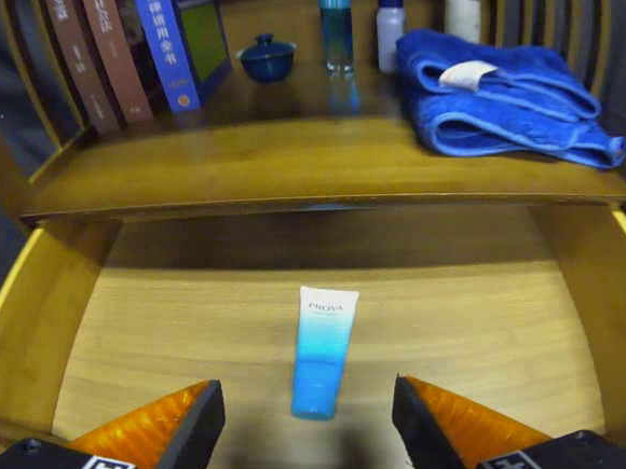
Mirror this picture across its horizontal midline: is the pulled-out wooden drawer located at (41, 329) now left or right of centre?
left
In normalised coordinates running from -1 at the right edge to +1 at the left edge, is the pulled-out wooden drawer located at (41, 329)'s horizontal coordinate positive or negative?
positive
